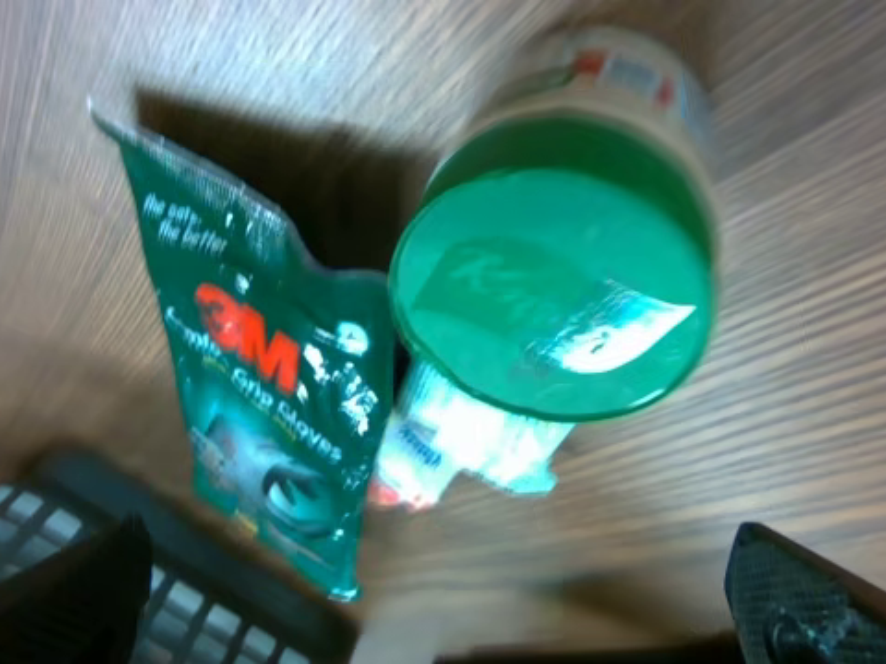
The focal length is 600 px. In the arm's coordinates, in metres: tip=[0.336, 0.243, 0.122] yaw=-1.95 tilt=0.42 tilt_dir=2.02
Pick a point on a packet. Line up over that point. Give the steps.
Packet: at (279, 323)
Going straight down, the gripper lands at: (504, 350)
Offset right in the picture ≈ -0.098 m
Offset up in the picture ≈ -0.066 m (as if seen from straight overhead; perspective puts the point's pixel above the landing spot)
Picture right, in the arm's axes = (cos(yaw), sin(yaw)) = (cos(-1.95), sin(-1.95)) = (-0.370, -0.929)
Picture up, in the arm's axes = (-sin(yaw), cos(yaw)) = (0.929, -0.370)
Move = offset right × picture right + offset up × picture up = -0.098 × (-0.370, -0.929) + (-0.066) × (0.929, -0.370) = (-0.025, 0.115) m
New position = tip + move = (0.336, 0.243) + (-0.025, 0.115) = (0.311, 0.358) m
Length of the move = √((-0.025)² + 0.115²) = 0.118 m
Lined up to begin with (within 0.02 m)? 0.118 ≥ 0.02, so no
